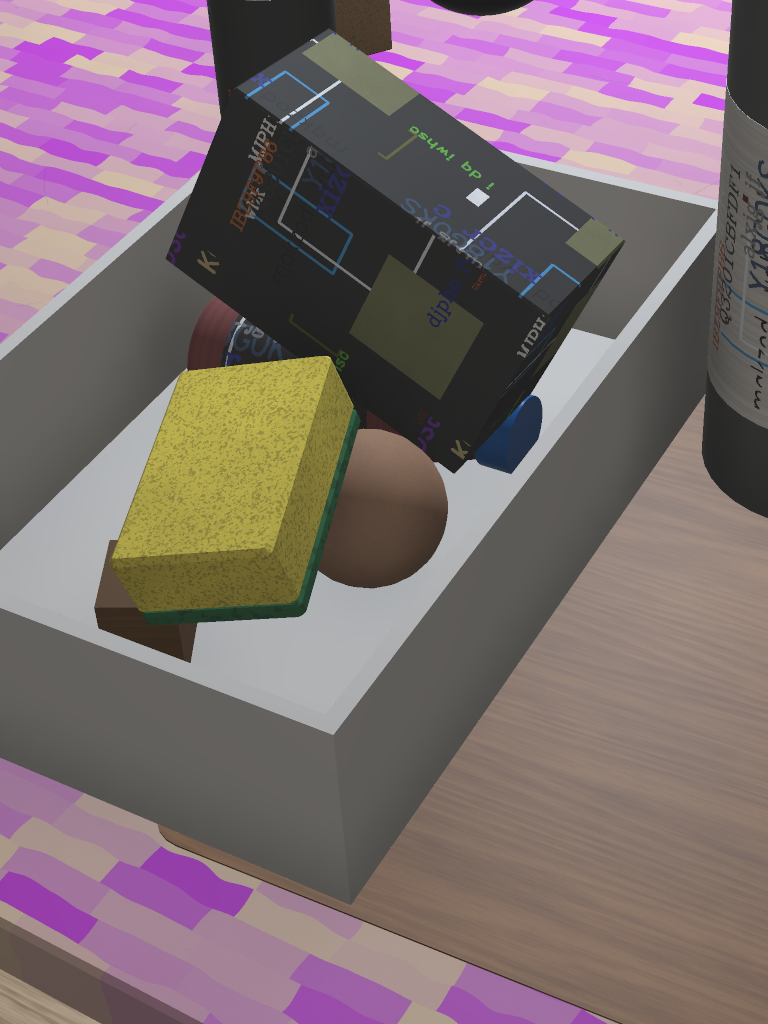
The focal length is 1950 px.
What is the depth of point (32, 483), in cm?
71.8
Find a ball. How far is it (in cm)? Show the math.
Location: (385, 513)
Opposite edges: (370, 587), (411, 443)
Apparent size = √((411 − 370)² + (587 − 443)²) = 150 px
True size ≈ 5.1 cm
Depth = focal length × true size ÷ apparent size = 1950 × 5.1 ÷ 150 = 66.3 cm
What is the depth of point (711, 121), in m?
0.926
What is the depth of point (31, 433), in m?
0.708
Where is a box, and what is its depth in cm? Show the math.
Location: (389, 245)
Opposite edges: (218, 126), (548, 363)
Apparent size = √((548 − 218)² + (363 − 126)²) = 406 px
True size ≈ 14.0 cm
Depth = focal length × true size ÷ apparent size = 1950 × 14.0 ÷ 406 = 67.2 cm
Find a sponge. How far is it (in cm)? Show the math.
Location: (238, 493)
Opposite edges: (197, 622), (272, 361)
Apparent size = √((272 − 197)² + (622 − 361)²) = 272 px
True size ≈ 9.3 cm
Depth = focal length × true size ÷ apparent size = 1950 × 9.3 ÷ 272 = 66.7 cm
